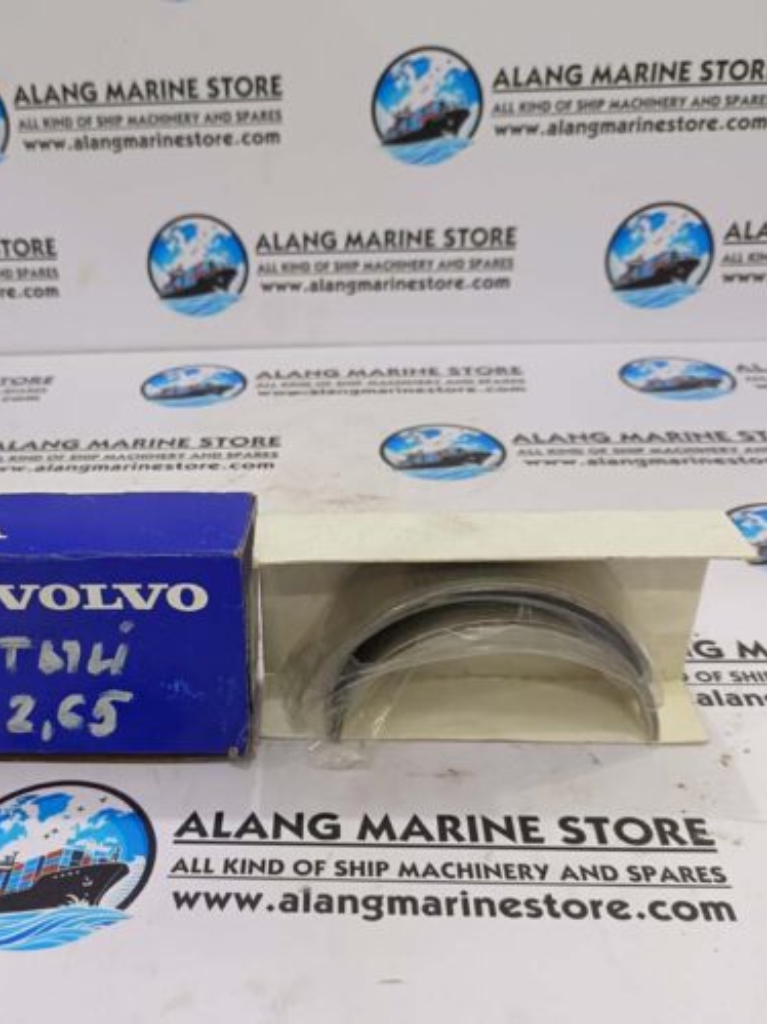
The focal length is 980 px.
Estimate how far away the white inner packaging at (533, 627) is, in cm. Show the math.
Endpoints: (259, 558), (750, 558)
Actual size ≈ 16.6 cm
Apparent size = 750 − 259 = 491 px
Distance from the camera = focal length × actual size ÷ apparent size = 980 × 16.6 ÷ 491 = 33.1 cm
